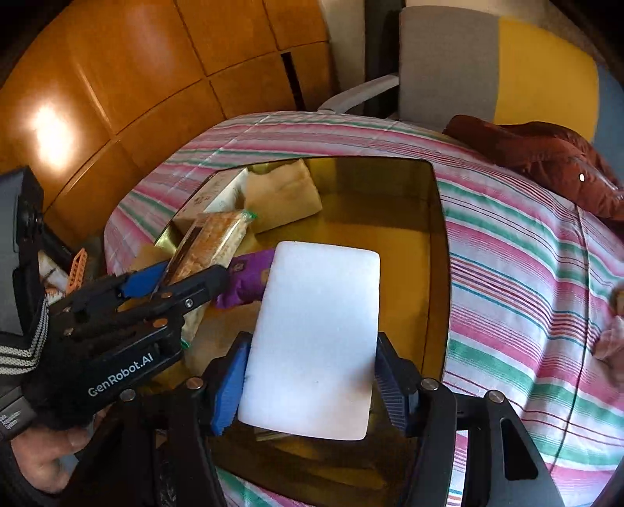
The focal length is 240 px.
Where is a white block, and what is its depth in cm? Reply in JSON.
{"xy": [311, 367], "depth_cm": 9.9}
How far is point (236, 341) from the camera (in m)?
0.104
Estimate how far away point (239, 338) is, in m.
0.107
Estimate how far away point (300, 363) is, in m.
0.100
